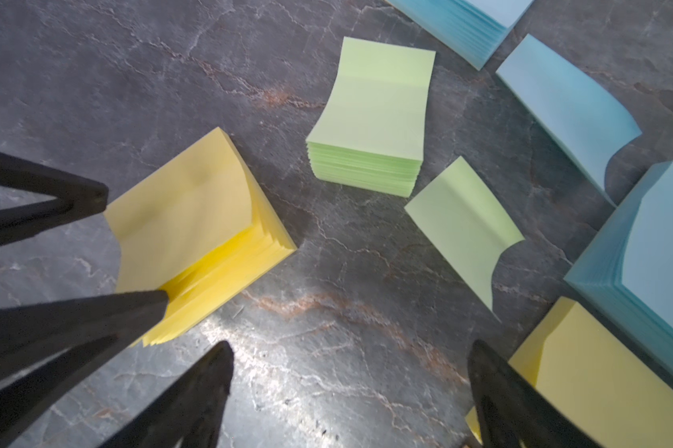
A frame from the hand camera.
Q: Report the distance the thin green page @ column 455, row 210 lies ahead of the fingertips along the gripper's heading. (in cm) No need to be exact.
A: 7 cm
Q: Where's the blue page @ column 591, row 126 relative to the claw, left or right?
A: Right
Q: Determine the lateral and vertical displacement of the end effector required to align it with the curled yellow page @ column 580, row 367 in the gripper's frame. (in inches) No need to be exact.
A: Right by 4 in, down by 1 in
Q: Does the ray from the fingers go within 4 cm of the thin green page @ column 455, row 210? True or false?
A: False
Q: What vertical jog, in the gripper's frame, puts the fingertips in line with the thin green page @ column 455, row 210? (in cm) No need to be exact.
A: Up by 2 cm
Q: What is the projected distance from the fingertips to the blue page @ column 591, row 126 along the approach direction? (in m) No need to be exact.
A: 0.08 m
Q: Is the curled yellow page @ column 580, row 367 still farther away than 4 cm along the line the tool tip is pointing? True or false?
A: False
